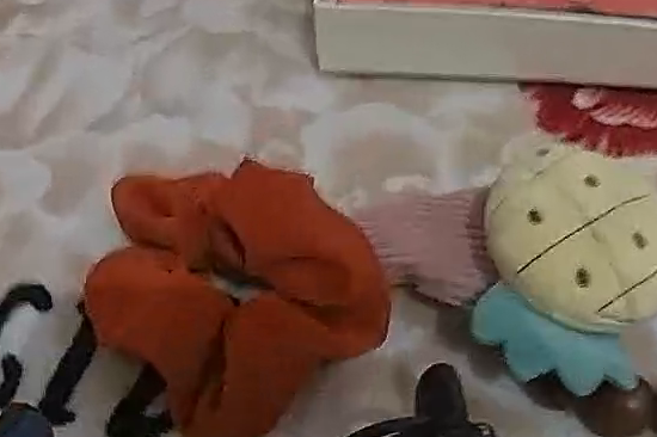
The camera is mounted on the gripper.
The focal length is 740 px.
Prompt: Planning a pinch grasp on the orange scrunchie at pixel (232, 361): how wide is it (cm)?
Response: ~7 centimeters

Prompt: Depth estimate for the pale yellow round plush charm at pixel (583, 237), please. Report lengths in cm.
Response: ~20 centimeters

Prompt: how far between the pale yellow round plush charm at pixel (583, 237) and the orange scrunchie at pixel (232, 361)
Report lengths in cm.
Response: ~10 centimeters

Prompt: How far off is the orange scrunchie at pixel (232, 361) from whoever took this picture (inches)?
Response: ~8 inches

